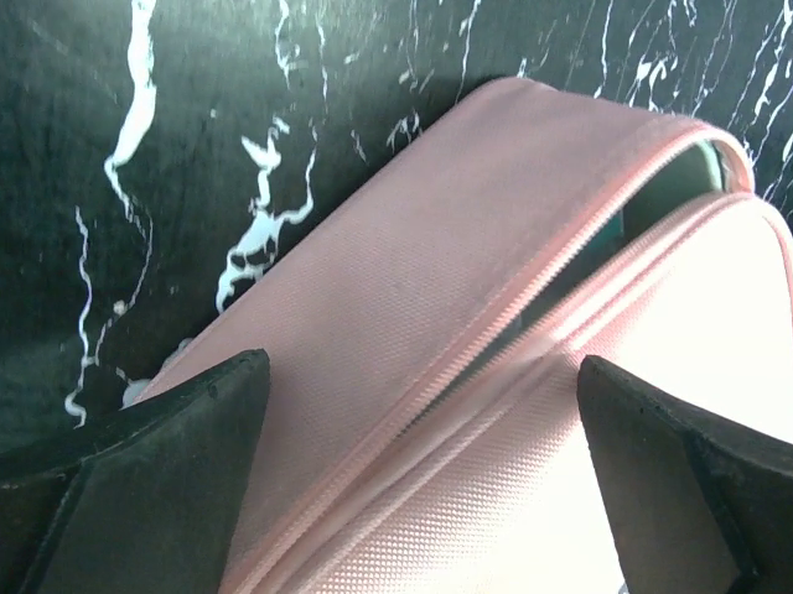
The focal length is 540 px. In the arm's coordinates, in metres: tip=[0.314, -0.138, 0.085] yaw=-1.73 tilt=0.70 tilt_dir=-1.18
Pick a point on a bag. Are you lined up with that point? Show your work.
Bag: at (561, 235)
Spot straight below the gripper: (421, 365)
Gap right in the picture ≈ 0.031 m
Gap up in the picture ≈ 0.037 m
Picture right, in the arm's axes = (cos(yaw), sin(yaw)) = (cos(-1.73), sin(-1.73)) = (-0.159, -0.987)
Picture up, in the arm's axes = (-sin(yaw), cos(yaw)) = (0.987, -0.159)
Move = gap right × picture right + gap up × picture up = 0.031 × (-0.159, -0.987) + 0.037 × (0.987, -0.159) = (0.032, -0.036) m
Goal = tip + move = (0.314, -0.138) + (0.032, -0.036) = (0.346, -0.174) m
Distance to move = √(0.032² + (-0.036)²) = 0.048 m
Lined up (within 0.02 m)? 0.048 ≥ 0.02, so no
